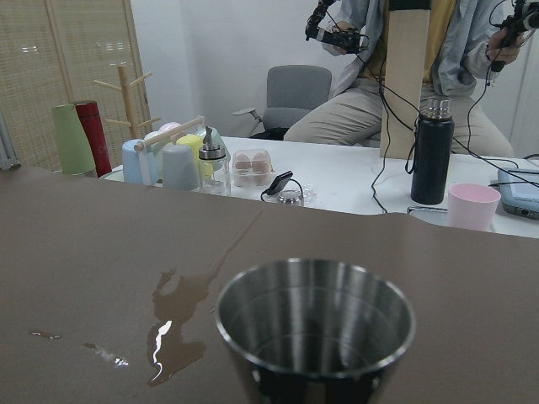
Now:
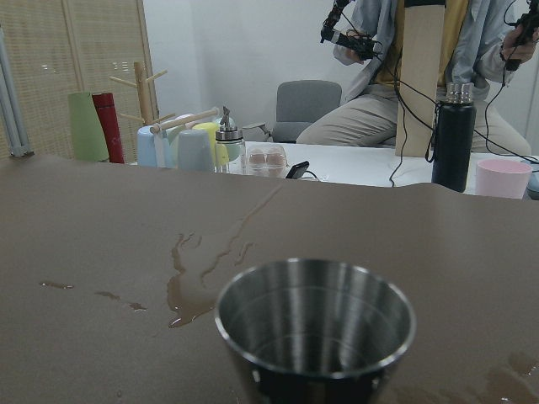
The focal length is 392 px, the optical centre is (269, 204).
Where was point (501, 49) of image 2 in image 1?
[487, 49]
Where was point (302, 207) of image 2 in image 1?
[279, 239]
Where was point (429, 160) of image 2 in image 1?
[408, 171]
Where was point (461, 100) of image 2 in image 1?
[439, 116]
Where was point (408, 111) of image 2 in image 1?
[391, 114]
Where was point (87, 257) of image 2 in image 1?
[73, 301]
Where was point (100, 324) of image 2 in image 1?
[85, 381]
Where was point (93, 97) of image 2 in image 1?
[78, 108]
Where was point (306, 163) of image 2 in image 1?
[290, 173]
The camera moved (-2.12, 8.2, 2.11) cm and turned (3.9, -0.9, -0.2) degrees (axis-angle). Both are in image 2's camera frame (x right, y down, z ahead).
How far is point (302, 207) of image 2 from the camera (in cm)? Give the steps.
Match in image 1: (279, 239)
Lens distortion: small
Without the rotation = (279, 239) rotated by (-3.9, 0.9, 0.2) degrees = (285, 266)
Parallax in y = 266 − 207 = 59 px
Pixels from centre = 266 − 204 = 62 px
Depth = (focal length × move down − pixels from centre × move ahead) / parallax = (392 × 8.2 − 62 × 2.11) / 59 = (3214.4 − 130.82) / 59 = 3083.58 / 59 = 52.3 cm
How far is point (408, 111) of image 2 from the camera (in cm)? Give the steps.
Match in image 1: (391, 114)
Lens distortion: small
Without the rotation = (391, 114) rotated by (-3.9, 0.9, 0.2) degrees = (396, 142)
Parallax in y = 142 − 111 = 31 px
Pixels from centre = 142 − 204 = -62 px
Depth = (focal length × move down − pixels from centre × move ahead) / parallax = (392 × 8.2 − (-62) × 2.11) / 31 = (3214.4 − (-130.82)) / 31 = 3345.22 / 31 = 107.9 cm
